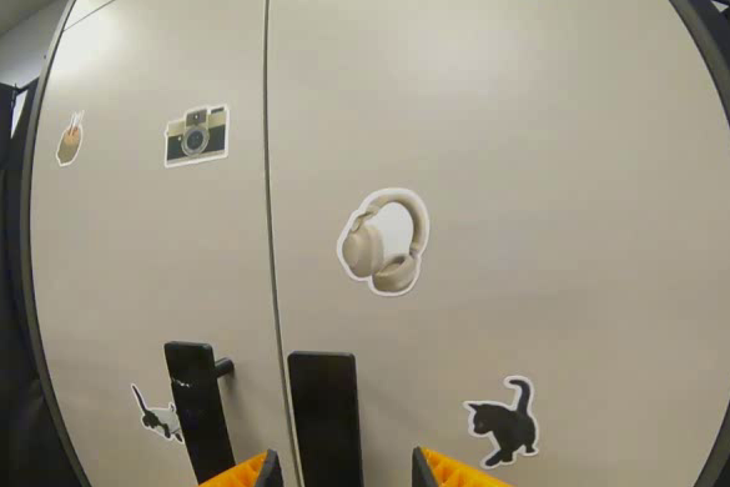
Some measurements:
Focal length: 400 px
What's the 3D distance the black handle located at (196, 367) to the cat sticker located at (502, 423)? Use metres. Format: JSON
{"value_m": 0.159}
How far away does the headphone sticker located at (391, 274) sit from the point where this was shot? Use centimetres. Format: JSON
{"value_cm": 18.8}
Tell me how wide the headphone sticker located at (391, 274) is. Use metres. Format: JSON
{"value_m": 0.041}
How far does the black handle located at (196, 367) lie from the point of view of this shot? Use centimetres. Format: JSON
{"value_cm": 18.9}
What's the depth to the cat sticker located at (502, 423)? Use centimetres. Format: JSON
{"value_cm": 17.5}
